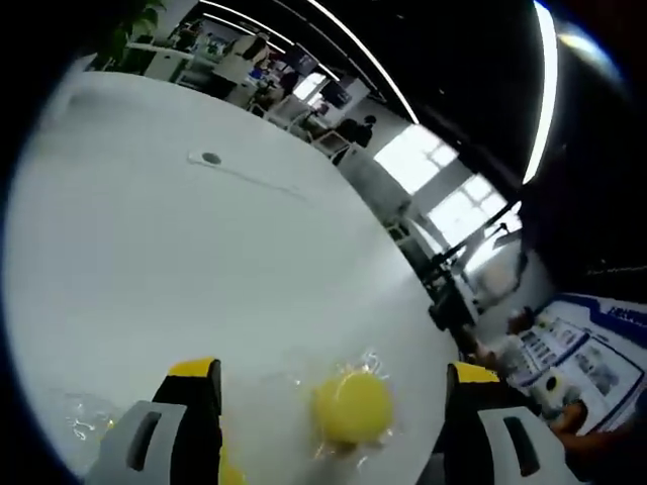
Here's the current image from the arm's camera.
Input: Ranking the surface at <249, 369> and the surface at <292, 211> by distance from the camera, which comes out farther?
Output: the surface at <292, 211>
Input: how far the surface at <311, 180> from the round block seen at <351, 407>
A rough figure will do.
Output: 0.57 meters
Input: What's the camera depth reading for the surface at <269, 331>? A rough figure will do.
Output: 0.20 meters
Input: I'm trying to figure out if the round block seen at <351, 407> or the surface at <345, 289> is closer to the camera. Which?
Output: the round block seen at <351, 407>
